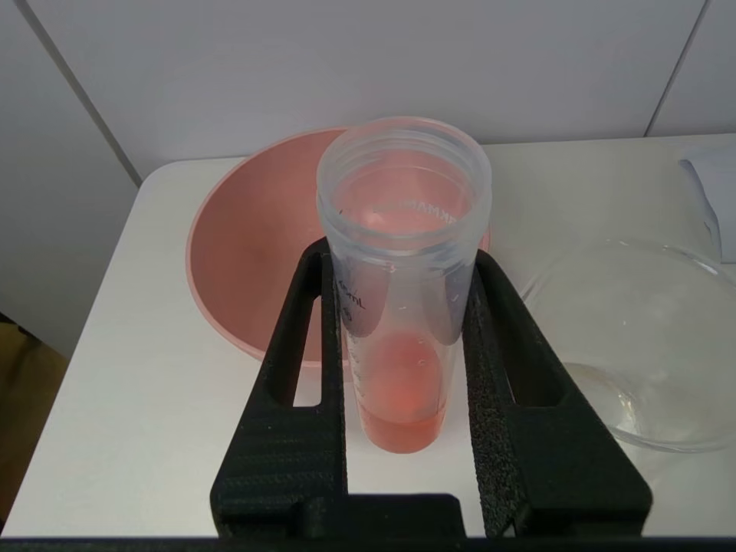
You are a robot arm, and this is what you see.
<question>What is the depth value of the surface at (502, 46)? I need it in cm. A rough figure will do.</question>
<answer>31</answer>
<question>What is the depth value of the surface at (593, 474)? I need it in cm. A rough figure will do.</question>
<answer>7</answer>
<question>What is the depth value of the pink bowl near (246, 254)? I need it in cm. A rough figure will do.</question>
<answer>29</answer>
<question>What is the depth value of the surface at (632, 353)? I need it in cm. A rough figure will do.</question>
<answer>25</answer>
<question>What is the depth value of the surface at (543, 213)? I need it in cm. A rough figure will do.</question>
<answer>33</answer>
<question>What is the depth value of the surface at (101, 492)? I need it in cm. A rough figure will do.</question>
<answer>26</answer>
